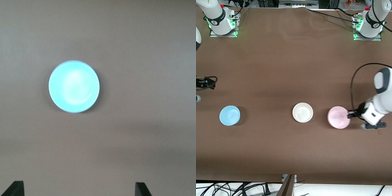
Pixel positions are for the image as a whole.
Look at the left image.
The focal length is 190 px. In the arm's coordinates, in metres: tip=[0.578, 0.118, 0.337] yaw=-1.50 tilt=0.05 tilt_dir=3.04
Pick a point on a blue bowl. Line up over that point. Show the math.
Blue bowl: pixel (74, 86)
Spot straight below the gripper: (89, 118)
Offset right in the image: about -0.037 m
Offset up in the image: about 0.086 m
Image right, in the arm's axes = (cos(yaw), sin(yaw)) = (cos(-1.50), sin(-1.50)) = (0.071, -0.997)
Image up, in the arm's axes = (-sin(yaw), cos(yaw)) = (0.997, 0.071)
Move = offset right * image right + offset up * image up = -0.037 * (0.071, -0.997) + 0.086 * (0.997, 0.071) = (0.083, 0.043) m
Target = tip + move = (0.578, 0.118) + (0.083, 0.043) = (0.661, 0.161) m
Distance to move = sqrt(0.083^2 + 0.043^2) = 0.093 m
Lined up before the move (within 0.02 m)? 0.093 >= 0.02, so no
